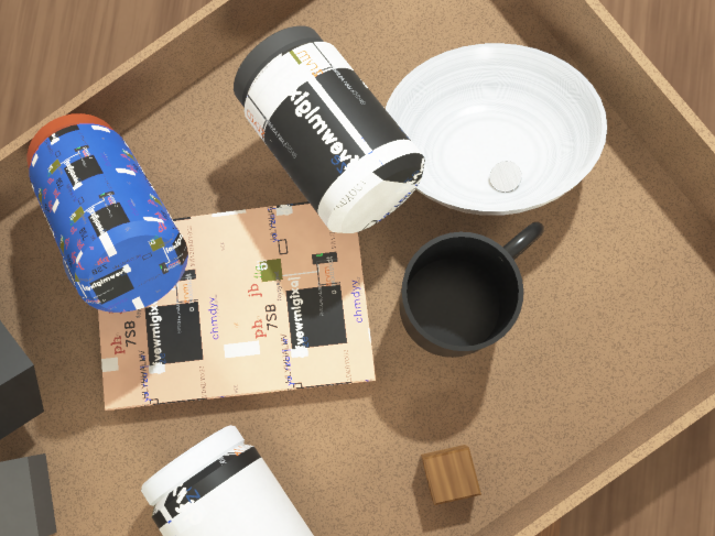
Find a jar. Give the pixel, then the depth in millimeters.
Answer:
[224,498], 498 millimeters

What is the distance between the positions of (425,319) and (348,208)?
13.4 centimetres

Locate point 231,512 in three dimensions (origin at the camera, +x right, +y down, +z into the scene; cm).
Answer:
(-7.7, 14.9, 49.6)

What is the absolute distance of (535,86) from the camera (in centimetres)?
59.6

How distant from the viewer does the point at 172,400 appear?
566mm

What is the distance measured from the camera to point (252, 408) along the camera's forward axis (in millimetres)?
582

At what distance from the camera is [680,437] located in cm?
57.4

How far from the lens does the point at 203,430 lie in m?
0.581

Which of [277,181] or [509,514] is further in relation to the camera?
[277,181]

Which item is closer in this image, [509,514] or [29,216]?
[509,514]

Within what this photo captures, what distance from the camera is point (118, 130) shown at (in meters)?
0.611

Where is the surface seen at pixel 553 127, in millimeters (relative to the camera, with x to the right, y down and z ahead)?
(138, -99, 588)

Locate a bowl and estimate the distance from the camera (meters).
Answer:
[498, 123], 0.601 meters

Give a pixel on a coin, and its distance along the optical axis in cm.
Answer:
[506,176], 56.8 cm

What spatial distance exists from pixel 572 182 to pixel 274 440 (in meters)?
0.268

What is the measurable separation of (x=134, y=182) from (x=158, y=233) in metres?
0.046

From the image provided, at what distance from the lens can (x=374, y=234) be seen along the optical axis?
0.598 m

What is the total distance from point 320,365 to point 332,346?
16mm

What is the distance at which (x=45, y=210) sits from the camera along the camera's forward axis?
497 mm
